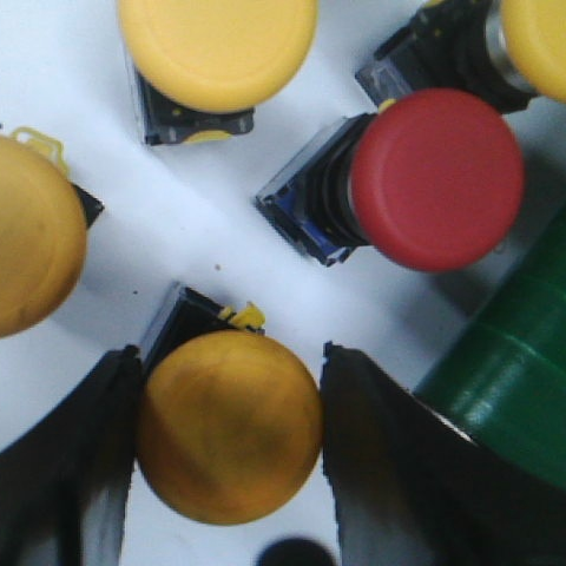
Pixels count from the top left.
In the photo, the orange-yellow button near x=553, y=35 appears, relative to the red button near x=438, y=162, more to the right.
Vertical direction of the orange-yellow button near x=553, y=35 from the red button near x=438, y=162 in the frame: up
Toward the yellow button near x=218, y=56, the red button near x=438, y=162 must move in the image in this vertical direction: up.
